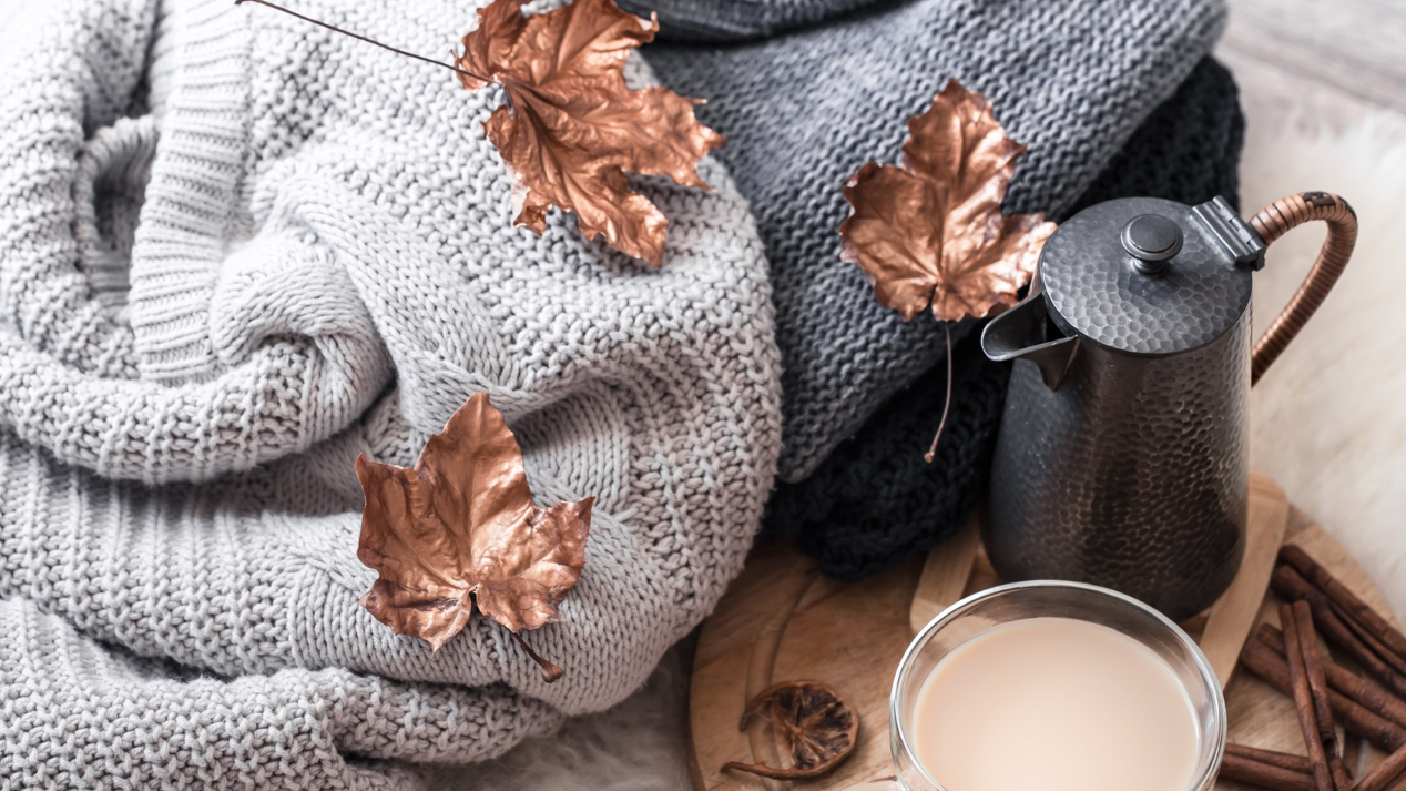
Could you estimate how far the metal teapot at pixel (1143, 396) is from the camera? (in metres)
I'd estimate 0.638 m.
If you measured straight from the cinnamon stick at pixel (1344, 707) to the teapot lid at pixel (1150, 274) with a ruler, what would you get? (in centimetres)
About 17.9 cm apart.
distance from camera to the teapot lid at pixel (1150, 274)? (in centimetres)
The depth is 62.6 cm.
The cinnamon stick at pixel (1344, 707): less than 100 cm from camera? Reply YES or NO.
YES
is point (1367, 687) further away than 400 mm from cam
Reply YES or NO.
YES
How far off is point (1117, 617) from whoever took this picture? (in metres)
The depth is 0.668 m.
